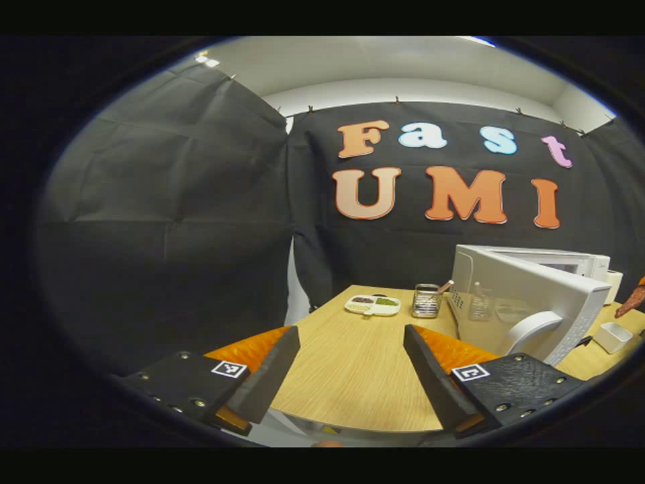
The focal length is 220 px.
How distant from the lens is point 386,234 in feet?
3.021

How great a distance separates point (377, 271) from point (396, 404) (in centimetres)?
76.9

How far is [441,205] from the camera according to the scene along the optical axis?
80.4 centimetres

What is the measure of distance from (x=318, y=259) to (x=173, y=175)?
2.802 ft

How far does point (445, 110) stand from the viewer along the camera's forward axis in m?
0.771

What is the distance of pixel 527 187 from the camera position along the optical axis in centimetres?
60.1

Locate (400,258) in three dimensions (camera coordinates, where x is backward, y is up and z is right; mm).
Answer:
(-901, -83, 342)

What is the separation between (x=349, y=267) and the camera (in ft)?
3.393

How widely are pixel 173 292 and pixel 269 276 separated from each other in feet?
1.664

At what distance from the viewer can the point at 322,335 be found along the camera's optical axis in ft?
1.482

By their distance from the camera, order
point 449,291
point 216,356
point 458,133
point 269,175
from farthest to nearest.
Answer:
1. point 269,175
2. point 458,133
3. point 449,291
4. point 216,356

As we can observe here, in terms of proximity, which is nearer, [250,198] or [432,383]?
[432,383]

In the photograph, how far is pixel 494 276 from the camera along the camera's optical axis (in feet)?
0.916

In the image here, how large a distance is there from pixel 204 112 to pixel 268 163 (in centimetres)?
47.8

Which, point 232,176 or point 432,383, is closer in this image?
point 432,383

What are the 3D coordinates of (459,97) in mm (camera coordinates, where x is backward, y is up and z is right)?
(-814, 1014, 781)

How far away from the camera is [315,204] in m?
1.142

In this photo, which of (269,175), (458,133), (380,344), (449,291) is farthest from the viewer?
(269,175)

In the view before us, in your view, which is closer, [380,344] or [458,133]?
[380,344]

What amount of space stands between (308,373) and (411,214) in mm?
801

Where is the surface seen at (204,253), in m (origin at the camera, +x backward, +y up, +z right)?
(-0.701, -0.043, -0.433)

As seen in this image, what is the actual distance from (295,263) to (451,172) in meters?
0.942

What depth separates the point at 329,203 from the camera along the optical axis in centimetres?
106.6
